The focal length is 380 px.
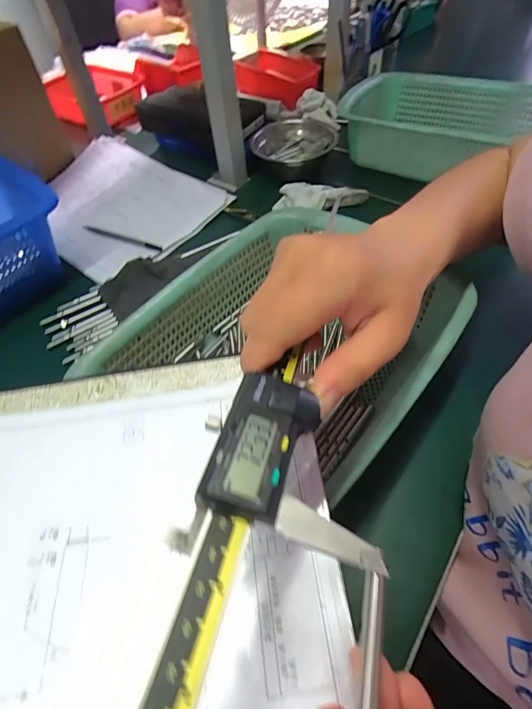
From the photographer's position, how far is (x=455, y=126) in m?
0.609

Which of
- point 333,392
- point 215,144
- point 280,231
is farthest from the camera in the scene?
point 215,144

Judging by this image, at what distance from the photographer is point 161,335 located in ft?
1.135

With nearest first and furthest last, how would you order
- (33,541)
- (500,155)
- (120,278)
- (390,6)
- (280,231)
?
(33,541) < (500,155) < (280,231) < (120,278) < (390,6)

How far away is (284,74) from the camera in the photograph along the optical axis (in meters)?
0.712

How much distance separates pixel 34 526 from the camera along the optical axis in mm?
206

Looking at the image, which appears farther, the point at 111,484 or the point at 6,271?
the point at 6,271

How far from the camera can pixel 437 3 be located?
97.6 cm

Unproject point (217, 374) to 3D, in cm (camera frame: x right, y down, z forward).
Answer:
(-3.3, 1.4, 26.1)

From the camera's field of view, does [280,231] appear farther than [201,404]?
Yes

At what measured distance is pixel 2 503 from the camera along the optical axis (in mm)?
215

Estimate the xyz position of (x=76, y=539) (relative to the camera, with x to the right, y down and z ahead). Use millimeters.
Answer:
(-100, 98, 201)

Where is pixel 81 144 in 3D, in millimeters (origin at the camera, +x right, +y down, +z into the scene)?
(-341, -388, 701)

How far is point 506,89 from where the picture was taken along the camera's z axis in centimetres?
54.0

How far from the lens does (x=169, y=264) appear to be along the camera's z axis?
0.447 m

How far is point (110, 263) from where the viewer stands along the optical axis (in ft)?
1.563

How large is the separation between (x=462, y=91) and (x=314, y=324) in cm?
60.9

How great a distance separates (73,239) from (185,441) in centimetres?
40.9

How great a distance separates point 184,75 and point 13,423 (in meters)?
0.686

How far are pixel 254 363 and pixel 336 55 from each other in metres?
0.606

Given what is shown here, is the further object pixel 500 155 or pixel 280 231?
pixel 280 231

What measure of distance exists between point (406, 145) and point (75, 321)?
45.2 cm

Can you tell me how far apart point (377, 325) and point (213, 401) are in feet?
0.386
